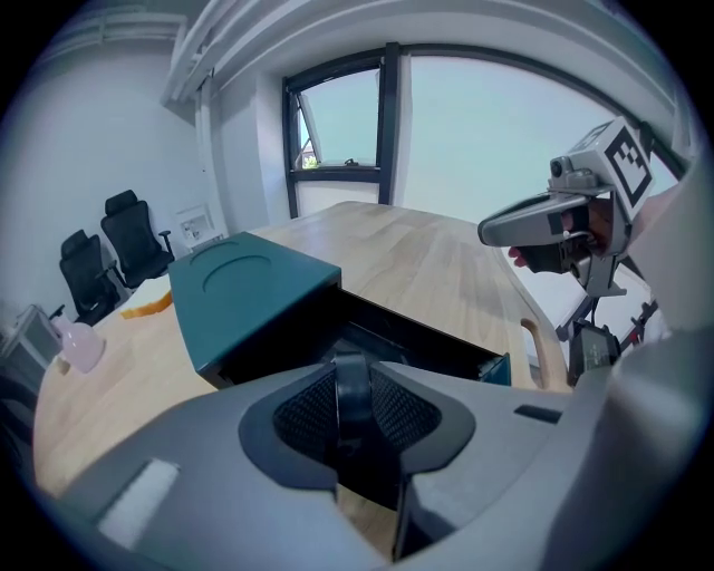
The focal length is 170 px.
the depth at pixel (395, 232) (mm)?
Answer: I'd say 480 mm.
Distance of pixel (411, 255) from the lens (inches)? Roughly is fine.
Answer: Close to 14 in.
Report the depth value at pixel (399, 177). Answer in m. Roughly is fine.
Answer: Close to 1.03 m.
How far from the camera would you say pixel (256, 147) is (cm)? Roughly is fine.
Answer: Somewhere near 100 cm.
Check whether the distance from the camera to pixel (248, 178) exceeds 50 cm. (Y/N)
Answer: Y.
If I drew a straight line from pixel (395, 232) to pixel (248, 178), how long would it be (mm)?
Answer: The distance is about 1534 mm.
